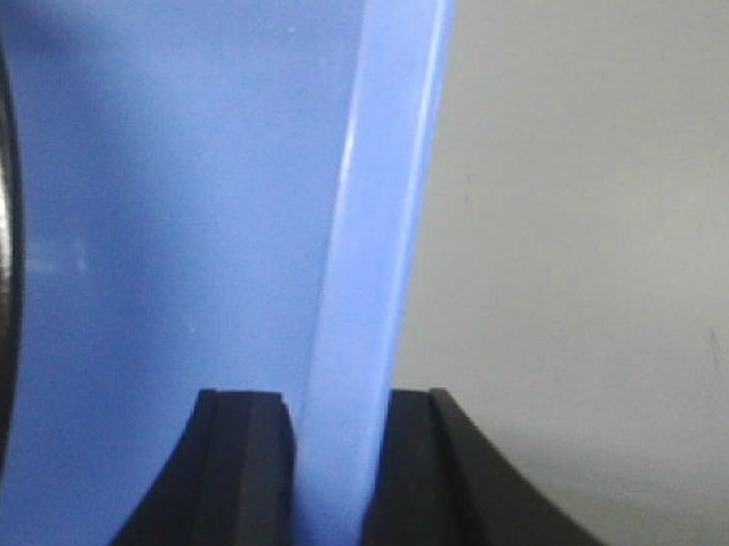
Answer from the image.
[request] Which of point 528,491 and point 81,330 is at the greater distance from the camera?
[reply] point 81,330
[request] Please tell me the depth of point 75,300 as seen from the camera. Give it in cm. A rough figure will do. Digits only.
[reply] 18
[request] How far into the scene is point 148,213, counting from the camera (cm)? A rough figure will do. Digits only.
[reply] 18
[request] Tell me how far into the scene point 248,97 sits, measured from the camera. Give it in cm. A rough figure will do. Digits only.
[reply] 17
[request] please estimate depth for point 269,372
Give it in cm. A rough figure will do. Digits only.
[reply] 16
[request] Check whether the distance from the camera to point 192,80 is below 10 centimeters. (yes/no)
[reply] No
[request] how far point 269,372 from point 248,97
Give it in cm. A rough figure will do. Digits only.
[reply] 6
